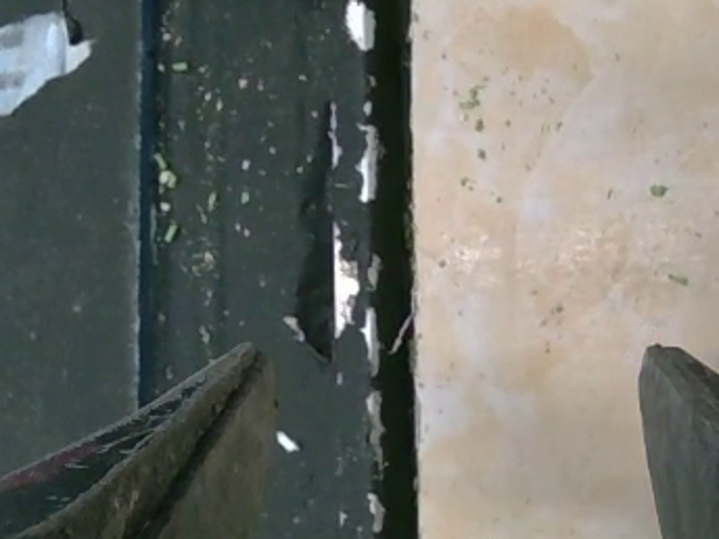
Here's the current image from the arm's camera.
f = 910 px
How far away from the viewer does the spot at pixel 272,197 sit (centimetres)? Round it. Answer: About 21cm
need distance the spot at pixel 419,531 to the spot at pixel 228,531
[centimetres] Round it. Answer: About 8cm
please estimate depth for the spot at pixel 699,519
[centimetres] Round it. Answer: About 11cm
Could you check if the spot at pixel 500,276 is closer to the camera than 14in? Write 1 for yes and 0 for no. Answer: 1
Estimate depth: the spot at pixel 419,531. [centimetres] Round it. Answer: About 19cm
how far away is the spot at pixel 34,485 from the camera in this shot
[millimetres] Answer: About 94mm
